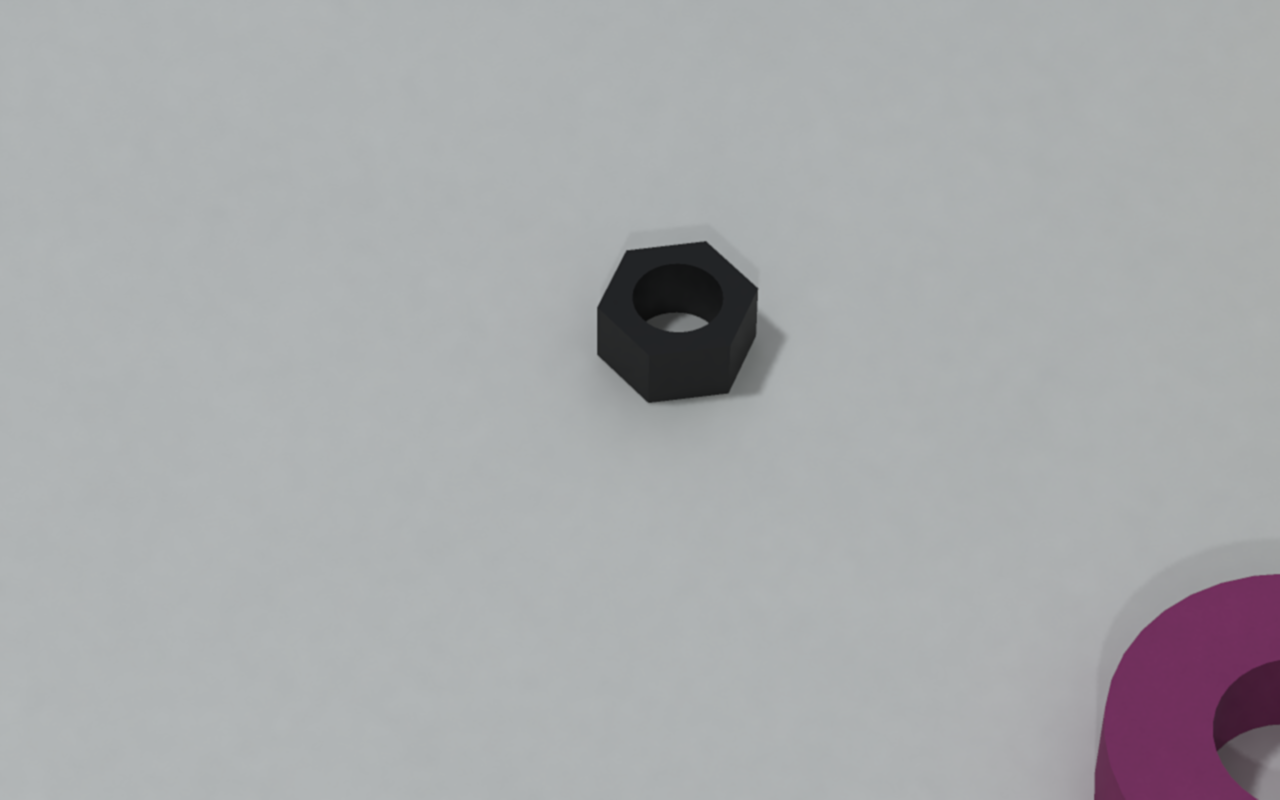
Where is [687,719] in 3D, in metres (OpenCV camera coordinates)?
(0.008, 0.055, 0.724)

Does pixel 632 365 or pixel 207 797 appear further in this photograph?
pixel 632 365

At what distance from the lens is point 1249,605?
0.717 metres

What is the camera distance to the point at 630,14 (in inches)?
32.81

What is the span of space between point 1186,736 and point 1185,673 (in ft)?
0.042

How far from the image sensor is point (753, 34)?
83.0cm

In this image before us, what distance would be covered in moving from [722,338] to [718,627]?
0.185ft

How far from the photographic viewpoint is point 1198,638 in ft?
2.338

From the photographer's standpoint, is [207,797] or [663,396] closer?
[207,797]

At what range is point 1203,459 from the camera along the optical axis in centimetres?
76.2

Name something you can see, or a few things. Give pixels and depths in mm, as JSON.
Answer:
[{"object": "nut", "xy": [677, 290], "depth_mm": 779}]

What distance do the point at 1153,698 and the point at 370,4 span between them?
229 mm

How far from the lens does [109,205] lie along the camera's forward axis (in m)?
0.800

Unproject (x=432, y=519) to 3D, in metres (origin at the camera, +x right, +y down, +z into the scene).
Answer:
(-0.037, 0.021, 0.752)

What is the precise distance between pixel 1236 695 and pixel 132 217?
0.753ft

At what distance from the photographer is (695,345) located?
29.94 inches

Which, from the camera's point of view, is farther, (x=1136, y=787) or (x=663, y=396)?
(x=663, y=396)

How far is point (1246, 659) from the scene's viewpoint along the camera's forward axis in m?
0.710
